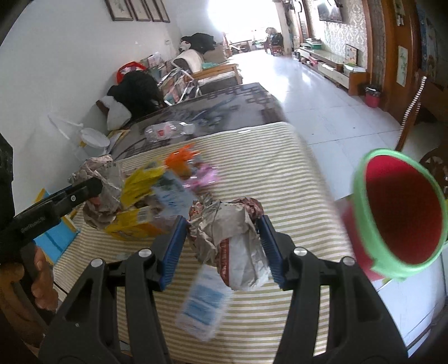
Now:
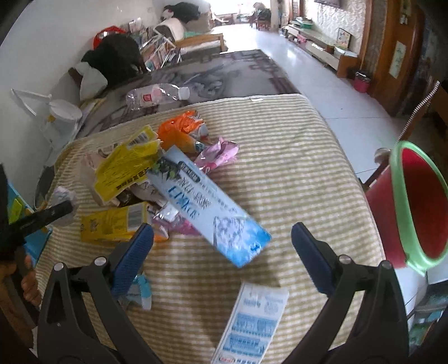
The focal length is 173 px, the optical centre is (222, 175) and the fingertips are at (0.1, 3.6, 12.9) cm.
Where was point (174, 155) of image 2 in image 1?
[169, 176]
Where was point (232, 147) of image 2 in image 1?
[212, 170]
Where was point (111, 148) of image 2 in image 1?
[132, 171]
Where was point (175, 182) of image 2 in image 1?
[169, 192]
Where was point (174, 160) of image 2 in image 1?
[169, 179]
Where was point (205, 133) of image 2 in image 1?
[199, 160]
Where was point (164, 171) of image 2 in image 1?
[163, 185]
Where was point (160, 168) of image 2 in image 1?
[161, 184]
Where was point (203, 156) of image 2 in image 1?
[193, 177]
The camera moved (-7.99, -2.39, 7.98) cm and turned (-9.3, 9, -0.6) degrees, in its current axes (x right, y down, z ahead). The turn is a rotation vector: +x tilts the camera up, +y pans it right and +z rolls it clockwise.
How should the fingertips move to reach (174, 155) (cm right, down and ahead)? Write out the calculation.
Match in image 1: (169, 176)
Lens distortion: small
Corrected for the turn = (169, 176) rotated by (9.3, -9, 0.6) degrees = (137, 146)
Parallax in x = 137 - 174 = -37 px
Pixels from centre = 137 - 222 = -85 px
Depth = (focal length × move right - pixels from centre × move ahead) / parallax = (173 × (-7.99) - (-85) × 7.98) / (-37) = (-1382.27 - (-678.3)) / (-37) = -703.97 / (-37) = 19.0 cm
Right of the camera ≈ -5.5 cm
Down from the camera ≈ -2.2 cm
From the fingertips = (right, down, depth) - fingertips = (-5.5, -2.2, 19.0) - (0.1, 3.6, 12.9) = (-5.6, -5.8, 6.1) cm
Would the fingertips close on that exact spot? no
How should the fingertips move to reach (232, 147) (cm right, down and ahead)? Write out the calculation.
Match in image 1: (212, 170)
Lens distortion: small
Corrected for the turn = (212, 170) rotated by (9.3, -9, 0.6) degrees = (184, 141)
Parallax in x = 184 - 232 = -48 px
Pixels from centre = 184 - 222 = -38 px
Depth = (focal length × move right - pixels from centre × move ahead) / parallax = (173 × (-7.99) - (-38) × 7.98) / (-48) = (-1382.27 - (-303.24)) / (-48) = -1079.03 / (-48) = 22.5 cm
Right of the camera = (x - centre x) × depth / focal length = (232 - 222) × 22.5 / 173 = 1.3 cm
Down from the camera = (y - centre y) × depth / focal length = (147 - 175) × 22.5 / 173 = -3.6 cm
From the fingertips = (right, down, depth) - fingertips = (1.3, -3.6, 22.5) - (0.1, 3.6, 12.9) = (1.2, -7.2, 9.6) cm
Would the fingertips close on that exact spot? no
